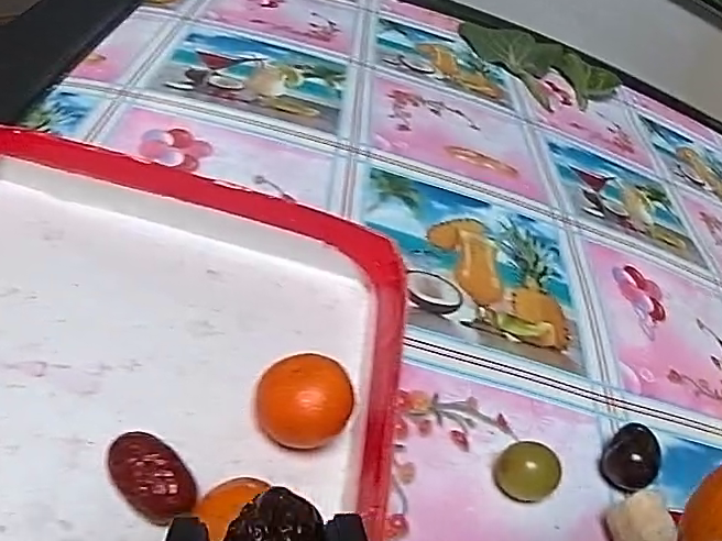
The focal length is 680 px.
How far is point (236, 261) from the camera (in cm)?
30.5
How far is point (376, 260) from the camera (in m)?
0.30
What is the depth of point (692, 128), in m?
0.63
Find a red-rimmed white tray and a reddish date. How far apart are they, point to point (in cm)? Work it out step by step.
Red-rimmed white tray: at (50, 298), depth ~ 26.4 cm
Reddish date: at (146, 472), depth ~ 20.3 cm
Difference across the image ~ 7.8 cm
Depth difference = 26.4 - 20.3 = 6.1 cm
Total distance = sqrt(difference across the image**2 + depth difference**2) = sqrt(7.8**2 + 6.1**2) = 9.9 cm
